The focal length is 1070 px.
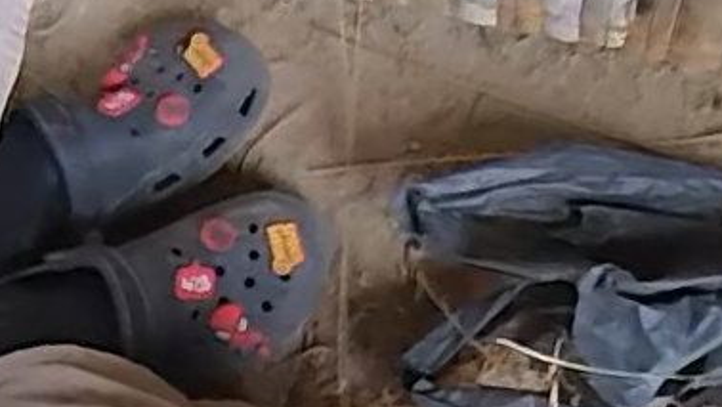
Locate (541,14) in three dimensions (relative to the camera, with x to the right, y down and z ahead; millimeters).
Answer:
(116, -121, 686)

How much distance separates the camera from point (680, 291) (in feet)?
1.92

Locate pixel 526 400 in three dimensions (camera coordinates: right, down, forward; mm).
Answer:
(92, 109, 591)

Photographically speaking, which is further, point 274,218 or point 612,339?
point 274,218

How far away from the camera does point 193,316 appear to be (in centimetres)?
65.2

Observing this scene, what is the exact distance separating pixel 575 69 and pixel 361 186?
16.6 cm

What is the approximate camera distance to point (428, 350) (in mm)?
626

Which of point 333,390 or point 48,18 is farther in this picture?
point 48,18

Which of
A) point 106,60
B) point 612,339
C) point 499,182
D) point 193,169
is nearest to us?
point 612,339

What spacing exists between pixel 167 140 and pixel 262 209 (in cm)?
8.1

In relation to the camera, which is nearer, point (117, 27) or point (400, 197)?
point (400, 197)

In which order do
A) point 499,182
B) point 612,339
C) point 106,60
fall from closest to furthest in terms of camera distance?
point 612,339
point 499,182
point 106,60

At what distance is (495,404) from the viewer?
595mm

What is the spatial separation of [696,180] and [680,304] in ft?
0.34

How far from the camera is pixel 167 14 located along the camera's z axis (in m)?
0.78

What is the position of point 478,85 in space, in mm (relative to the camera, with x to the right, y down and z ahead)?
(82, -82, 744)

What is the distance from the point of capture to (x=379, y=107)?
2.424 ft

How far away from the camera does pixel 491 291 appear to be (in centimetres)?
64.0

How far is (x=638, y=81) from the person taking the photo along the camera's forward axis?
2.341 feet

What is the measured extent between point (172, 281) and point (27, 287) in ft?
0.29

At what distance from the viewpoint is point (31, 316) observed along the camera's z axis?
64.7cm

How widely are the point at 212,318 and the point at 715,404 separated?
306mm

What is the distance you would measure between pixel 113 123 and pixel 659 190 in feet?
1.13
